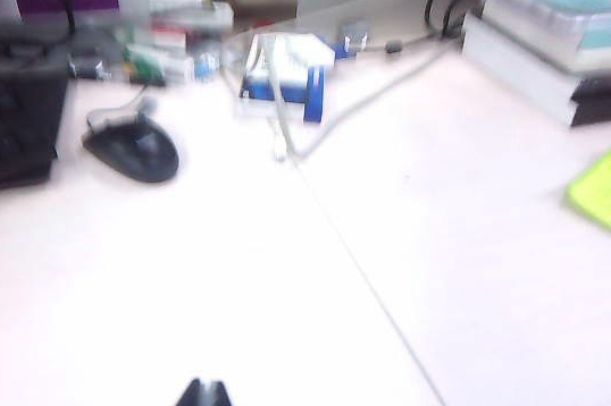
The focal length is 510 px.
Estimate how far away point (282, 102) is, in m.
0.566
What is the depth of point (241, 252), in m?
0.419
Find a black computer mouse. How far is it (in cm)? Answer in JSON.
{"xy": [135, 145], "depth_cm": 47.5}
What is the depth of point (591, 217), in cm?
46.5
